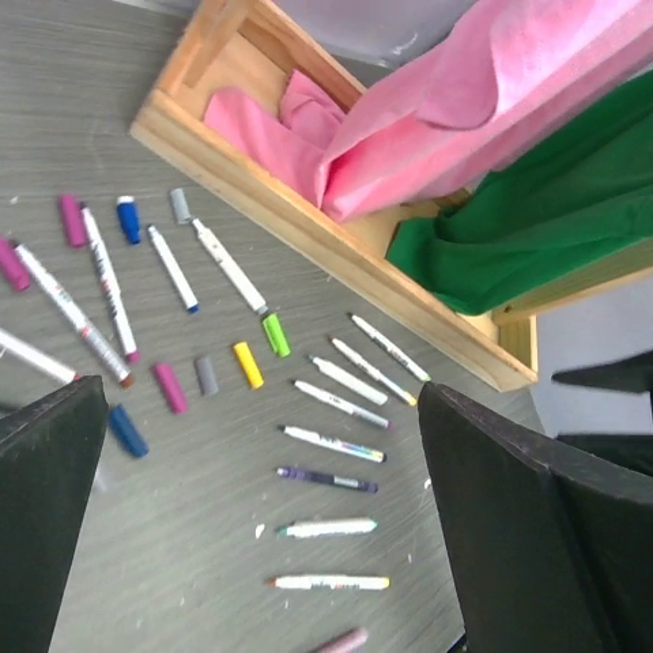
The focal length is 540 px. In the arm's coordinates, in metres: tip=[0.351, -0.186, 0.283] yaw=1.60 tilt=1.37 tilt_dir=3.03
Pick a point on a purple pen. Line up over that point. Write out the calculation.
Purple pen: pixel (289, 472)
Where the gripper would land: (29, 493)
Gap right in the image: about 0.208 m
Gap up in the image: about 0.036 m
Image right, in the arm's axes = (cos(yaw), sin(yaw)) = (cos(1.60), sin(1.60)) = (-0.029, 1.000)
Image up, in the arm's axes = (-sin(yaw), cos(yaw)) = (-1.000, -0.029)
Move = gap right * image right + gap up * image up = 0.208 * (-0.029, 1.000) + 0.036 * (-1.000, -0.029) = (-0.042, 0.207) m
Goal = tip + move = (0.351, -0.186) + (-0.042, 0.207) = (0.309, 0.021) m
Length of the move = sqrt((-0.042)^2 + 0.207^2) = 0.211 m
Lined up before the move (within 0.02 m)? 0.211 >= 0.02, so no
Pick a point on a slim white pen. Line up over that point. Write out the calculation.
Slim white pen: pixel (328, 367)
Where the gripper would land: (29, 493)
Gap right in the image: about 0.253 m
Gap up in the image: about 0.142 m
Image right, in the arm's axes = (cos(yaw), sin(yaw)) = (cos(1.60), sin(1.60)) = (-0.029, 1.000)
Image up, in the arm's axes = (-sin(yaw), cos(yaw)) = (-1.000, -0.029)
Move = gap right * image right + gap up * image up = 0.253 * (-0.029, 1.000) + 0.142 * (-1.000, -0.029) = (-0.149, 0.249) m
Goal = tip + move = (0.351, -0.186) + (-0.149, 0.249) = (0.202, 0.063) m
Length of the move = sqrt((-0.149)^2 + 0.249^2) = 0.290 m
Lined up before the move (within 0.02 m)? 0.290 >= 0.02, so no
